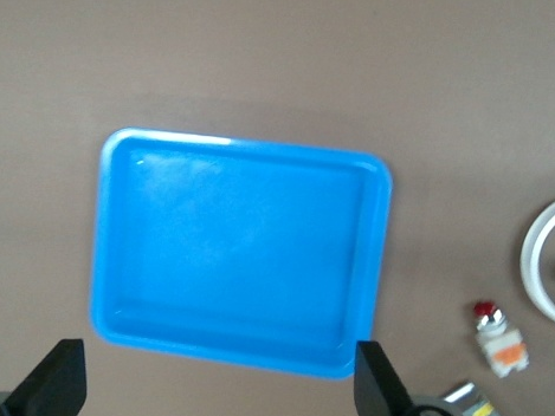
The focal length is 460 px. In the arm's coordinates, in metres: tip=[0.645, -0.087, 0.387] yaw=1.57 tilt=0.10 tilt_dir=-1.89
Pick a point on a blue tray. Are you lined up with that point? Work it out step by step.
Blue tray: at (238, 247)
Where the gripper would land: (271, 225)
Offset right in the image ≈ -0.041 m
Offset up in the image ≈ -0.026 m
Image right, in the arm's axes = (cos(yaw), sin(yaw)) = (cos(1.57), sin(1.57)) = (0.001, 1.000)
Image up, in the arm's axes = (-sin(yaw), cos(yaw)) = (-1.000, 0.001)
Move = offset right · image right + offset up · image up = -0.041 · (0.001, 1.000) + (-0.026) · (-1.000, 0.001) = (0.026, -0.041) m
Target = tip + move = (0.645, -0.087) + (0.026, -0.041) = (0.671, -0.128) m
Length of the move = √(0.026² + (-0.041)²) = 0.049 m
Lined up (within 0.02 m)? 0.049 ≥ 0.02, so no
